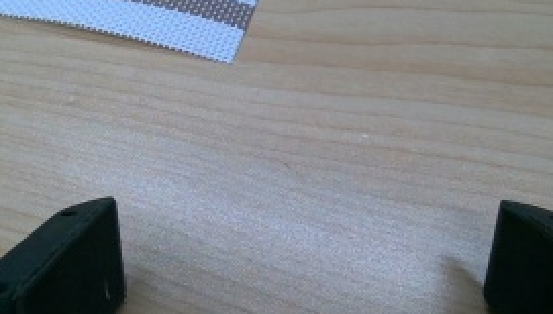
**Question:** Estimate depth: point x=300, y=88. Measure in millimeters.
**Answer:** 133 millimeters

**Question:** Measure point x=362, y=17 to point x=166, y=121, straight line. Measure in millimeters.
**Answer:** 73 millimeters

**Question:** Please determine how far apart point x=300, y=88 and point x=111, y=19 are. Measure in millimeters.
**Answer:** 67 millimeters

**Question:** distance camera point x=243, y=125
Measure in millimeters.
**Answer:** 125 millimeters

